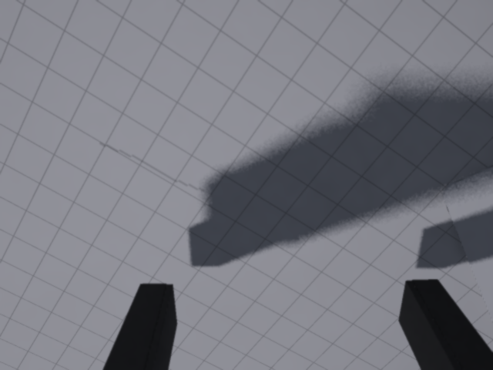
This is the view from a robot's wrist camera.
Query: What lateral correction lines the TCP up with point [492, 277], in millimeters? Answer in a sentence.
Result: Laterally, point [492, 277] lies away from the gripper tips by 55 mm right.
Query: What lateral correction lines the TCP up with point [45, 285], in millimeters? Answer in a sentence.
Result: Laterally, point [45, 285] lies away from the gripper tips by 65 mm left.
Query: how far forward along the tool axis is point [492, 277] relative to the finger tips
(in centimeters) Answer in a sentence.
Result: To be level with point [492, 277], the gripper must still advance 1.4 cm.
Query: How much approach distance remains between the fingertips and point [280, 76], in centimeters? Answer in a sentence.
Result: The fingertips would draw even with point [280, 76] after a forward move of 1.7 cm.
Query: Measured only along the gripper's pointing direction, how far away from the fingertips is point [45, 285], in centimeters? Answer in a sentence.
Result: Along where the gripper points, the separation between its tips and point [45, 285] is 1.8 cm.
